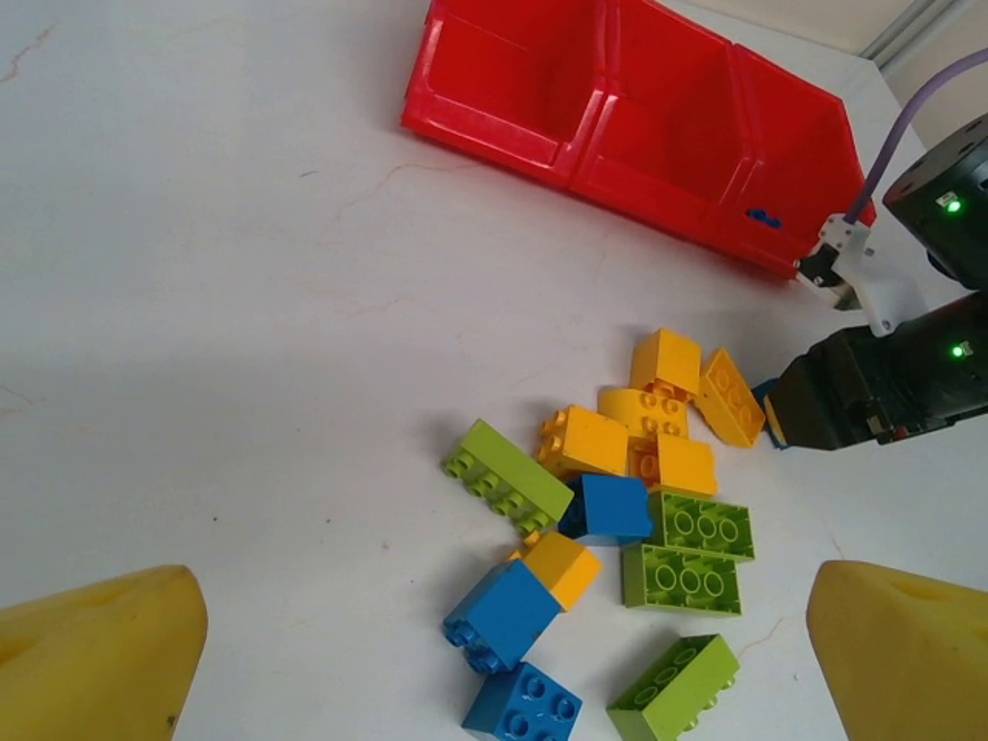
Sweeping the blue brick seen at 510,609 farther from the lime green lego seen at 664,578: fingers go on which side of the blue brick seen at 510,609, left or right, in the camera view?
right

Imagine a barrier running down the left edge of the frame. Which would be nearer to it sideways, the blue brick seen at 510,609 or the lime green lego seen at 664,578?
the blue brick

